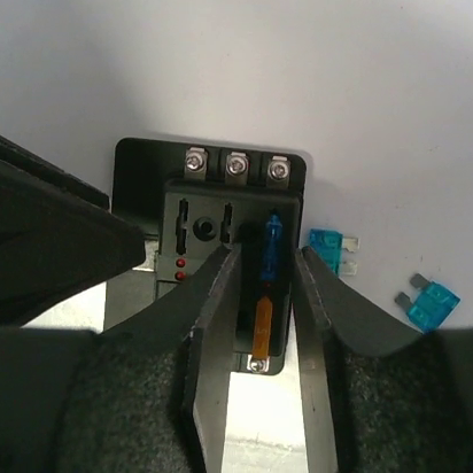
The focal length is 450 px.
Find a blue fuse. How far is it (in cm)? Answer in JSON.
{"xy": [271, 243], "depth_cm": 14.7}
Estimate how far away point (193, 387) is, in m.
0.069
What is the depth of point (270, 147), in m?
0.163
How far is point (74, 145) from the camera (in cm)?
16.3
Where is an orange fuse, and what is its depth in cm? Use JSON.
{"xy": [263, 324], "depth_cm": 14.7}
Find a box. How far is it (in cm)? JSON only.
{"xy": [200, 223], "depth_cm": 14.8}
